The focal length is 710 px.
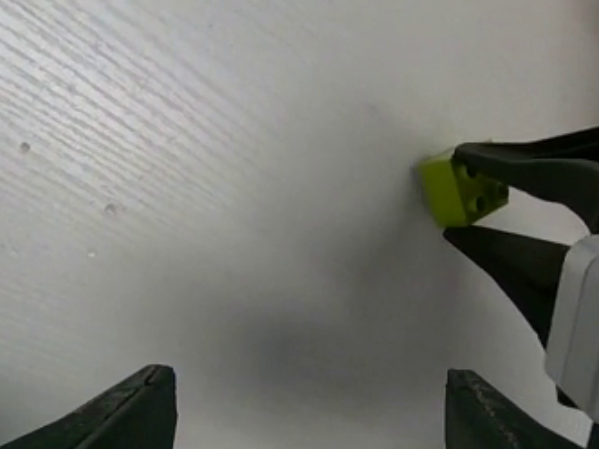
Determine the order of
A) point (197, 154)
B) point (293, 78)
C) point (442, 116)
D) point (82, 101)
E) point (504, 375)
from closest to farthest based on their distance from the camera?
point (82, 101)
point (197, 154)
point (293, 78)
point (442, 116)
point (504, 375)

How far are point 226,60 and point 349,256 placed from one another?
0.319 ft

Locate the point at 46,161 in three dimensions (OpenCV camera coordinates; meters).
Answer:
(-0.084, -0.020, 0.242)

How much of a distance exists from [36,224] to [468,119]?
207 mm

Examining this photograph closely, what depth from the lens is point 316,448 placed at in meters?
0.31

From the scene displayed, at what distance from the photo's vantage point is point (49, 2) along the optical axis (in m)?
0.24

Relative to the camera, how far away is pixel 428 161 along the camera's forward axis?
12.67 inches

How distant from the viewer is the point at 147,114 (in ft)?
0.86

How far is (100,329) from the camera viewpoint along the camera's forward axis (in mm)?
254

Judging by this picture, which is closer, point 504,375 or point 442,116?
point 442,116

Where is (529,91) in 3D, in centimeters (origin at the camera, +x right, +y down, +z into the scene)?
(12.0, -6.9, 37.1)

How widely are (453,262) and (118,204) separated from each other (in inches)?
6.67

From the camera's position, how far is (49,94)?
9.56 inches

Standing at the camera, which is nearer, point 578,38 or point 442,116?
point 442,116

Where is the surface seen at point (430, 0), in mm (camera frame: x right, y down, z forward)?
(60, -101, 331)

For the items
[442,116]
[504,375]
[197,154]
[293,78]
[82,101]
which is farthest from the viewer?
[504,375]

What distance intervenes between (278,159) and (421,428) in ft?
0.50

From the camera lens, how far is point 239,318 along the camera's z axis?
0.28 m

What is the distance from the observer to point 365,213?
31.7cm

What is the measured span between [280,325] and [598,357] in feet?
0.52

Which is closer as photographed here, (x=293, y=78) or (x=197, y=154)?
(x=197, y=154)

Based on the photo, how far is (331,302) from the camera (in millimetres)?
309

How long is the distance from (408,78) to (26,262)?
183mm
